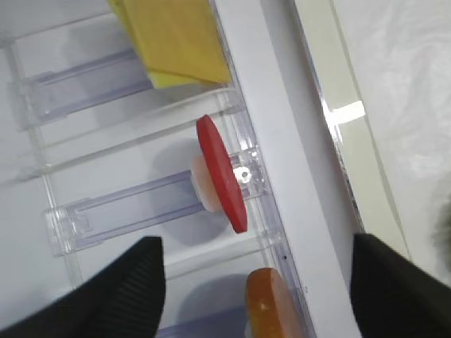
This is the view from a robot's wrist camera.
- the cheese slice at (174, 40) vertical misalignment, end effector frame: up by 5.7 cm
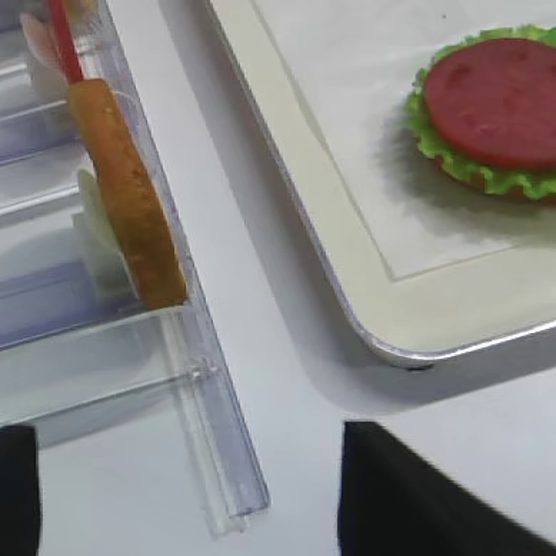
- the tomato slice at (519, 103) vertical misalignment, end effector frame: up by 4.0 cm
